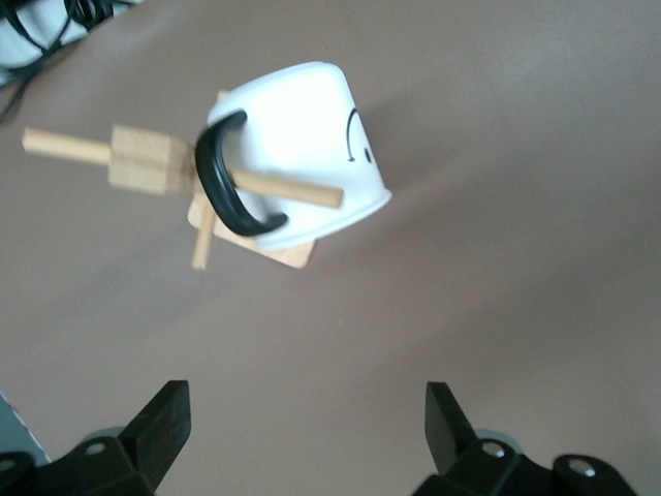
Question: Depth to the spot at pixel column 364, row 411, please. I need it in meters. Tell me briefly.
Answer: 0.546 metres from the camera.

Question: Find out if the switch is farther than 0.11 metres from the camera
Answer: I don't see the switch anywhere in the frame.

Question: What's the camera depth reading for the cup in meters? Tell me briefly.
Answer: 0.203 metres, roughly.

